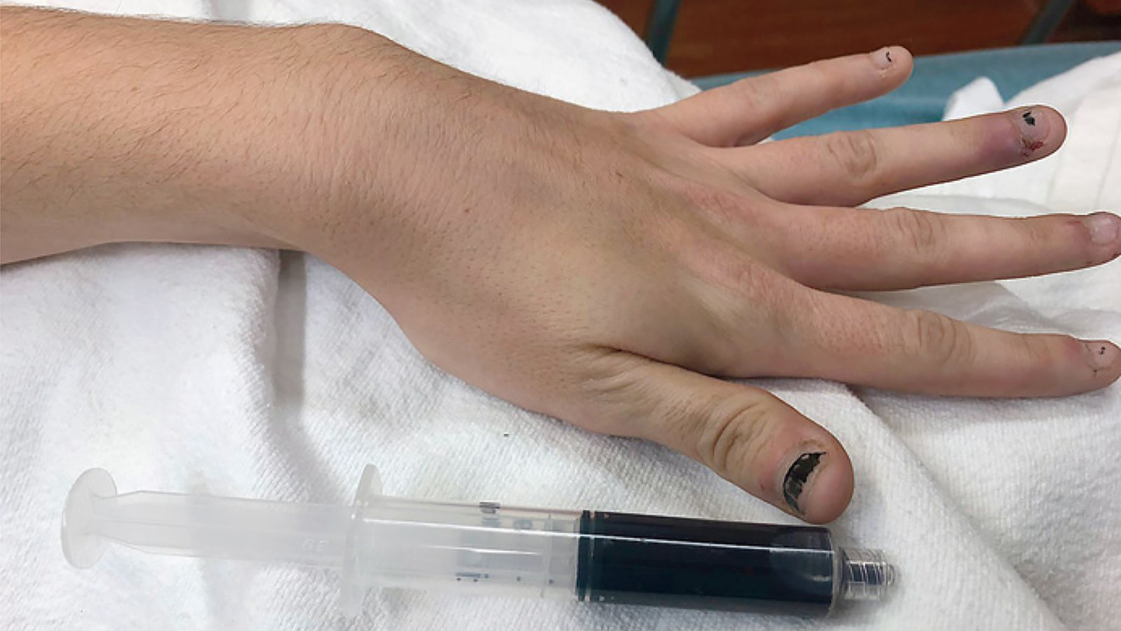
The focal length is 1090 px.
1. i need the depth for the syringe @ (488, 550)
Approx. 0.209 metres
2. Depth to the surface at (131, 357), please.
Approx. 0.234 metres
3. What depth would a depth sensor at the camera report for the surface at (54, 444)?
Approx. 0.229 metres
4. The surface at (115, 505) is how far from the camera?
Approx. 0.208 metres
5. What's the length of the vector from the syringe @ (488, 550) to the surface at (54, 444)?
Approx. 0.096 metres
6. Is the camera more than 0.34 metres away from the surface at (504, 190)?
No
